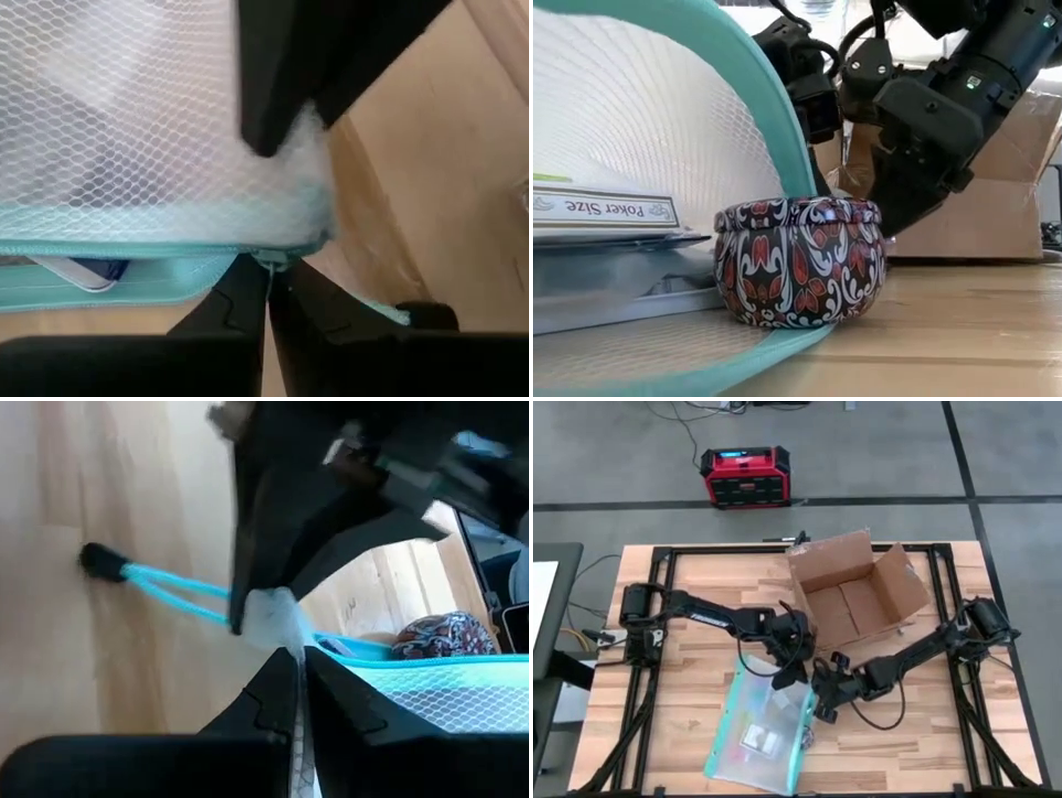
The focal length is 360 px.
For this image, determine the depth of the small slider at (265, 260). -> Approx. 9.2 cm.
Please estimate how far the spot at pixel (340, 194) lies from the small slider at (265, 260). -> Approx. 5.7 cm.
What's the depth of the spot at pixel (378, 88) in this frame? -> Approx. 15.4 cm.
In this picture, how far from the camera is the spot at pixel (522, 223)? -> Approx. 13.8 cm.
